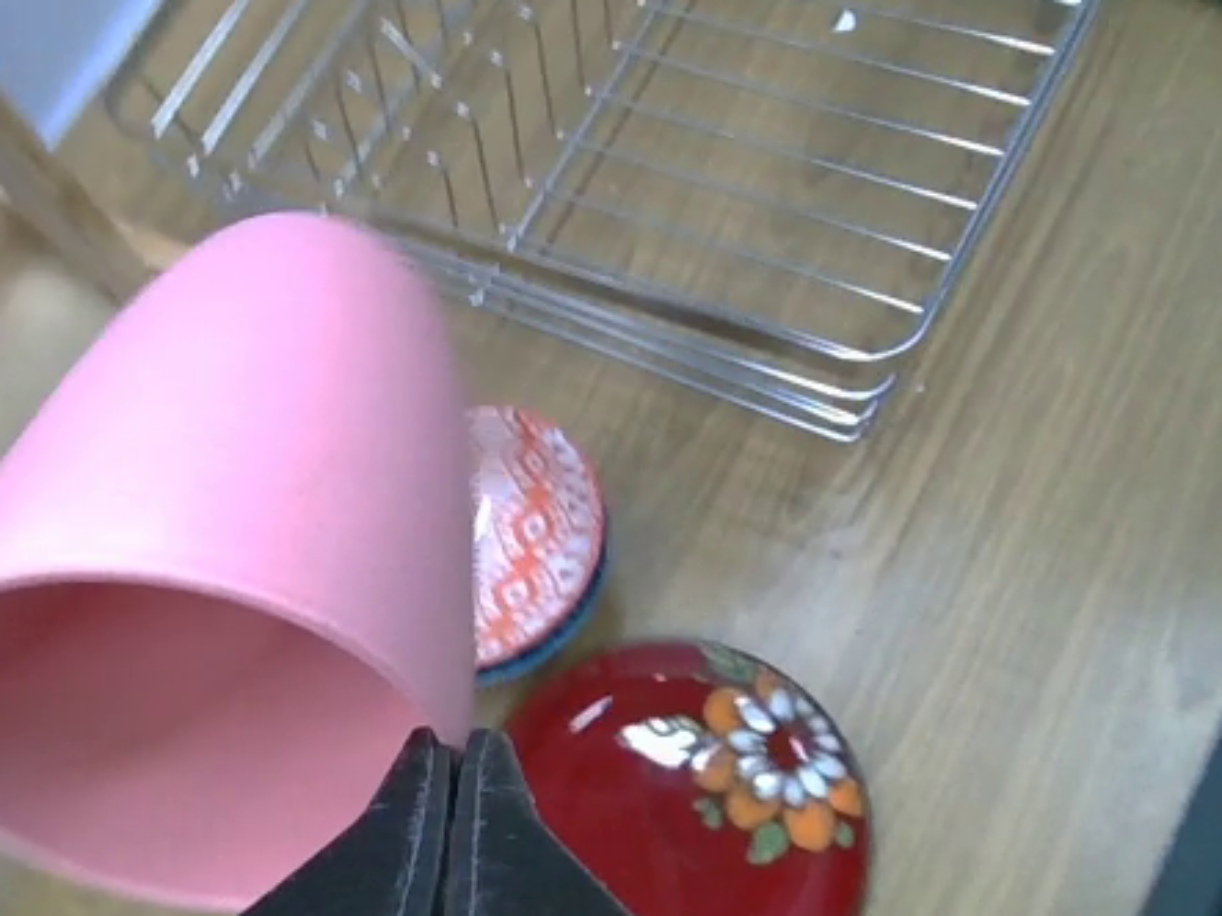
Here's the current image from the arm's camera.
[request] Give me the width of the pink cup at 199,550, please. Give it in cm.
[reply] 6.8 cm
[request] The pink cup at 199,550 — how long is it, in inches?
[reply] 4.1 in
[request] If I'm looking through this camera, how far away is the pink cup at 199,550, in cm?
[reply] 11.6 cm
